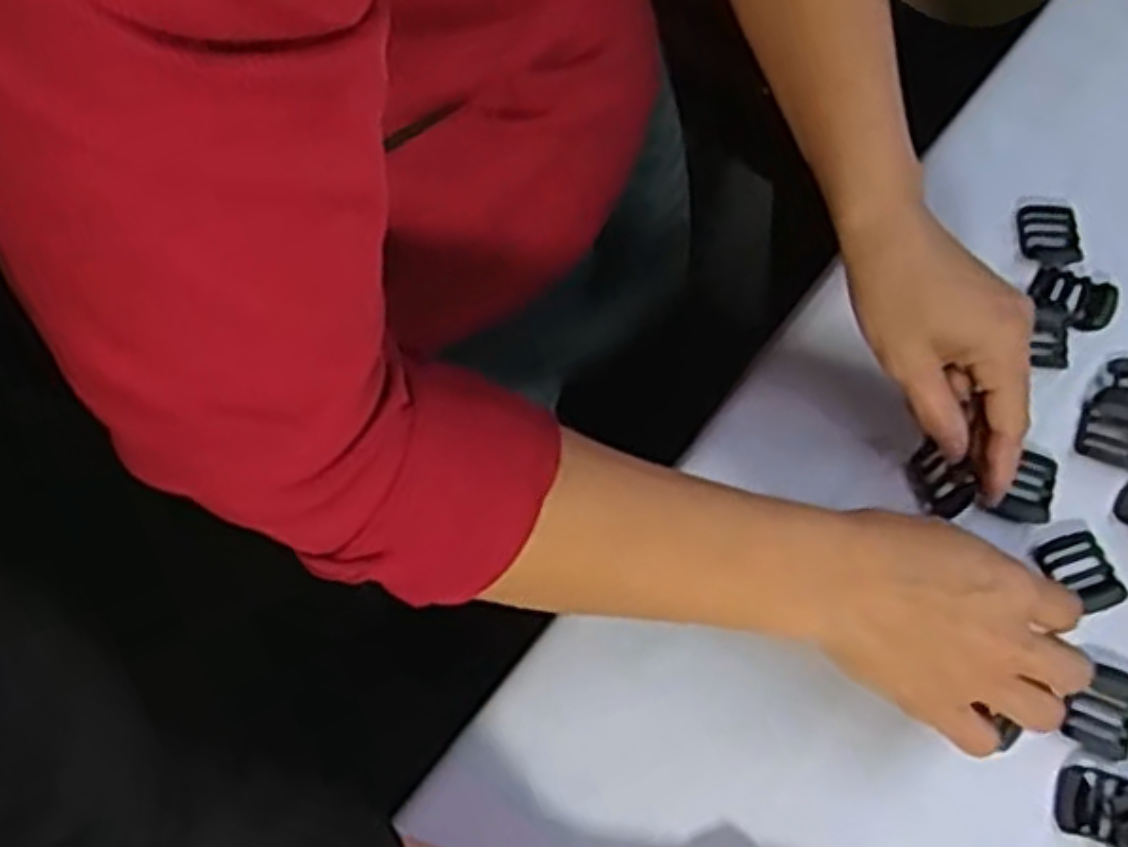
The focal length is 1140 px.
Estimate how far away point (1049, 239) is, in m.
0.593
